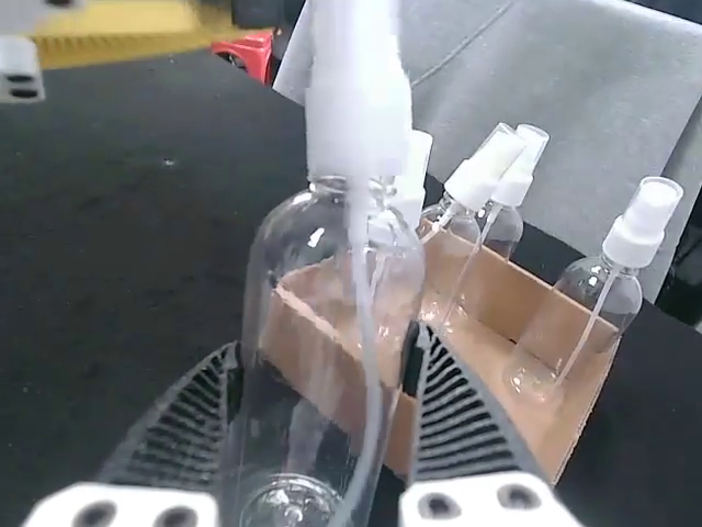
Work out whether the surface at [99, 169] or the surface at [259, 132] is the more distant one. surface at [259, 132]
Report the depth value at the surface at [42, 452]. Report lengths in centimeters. 21.5
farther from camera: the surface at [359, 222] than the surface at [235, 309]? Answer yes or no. no
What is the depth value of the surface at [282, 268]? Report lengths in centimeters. 10.9
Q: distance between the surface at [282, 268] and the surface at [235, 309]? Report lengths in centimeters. 20.5
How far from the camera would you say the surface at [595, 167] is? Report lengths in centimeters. 52.8
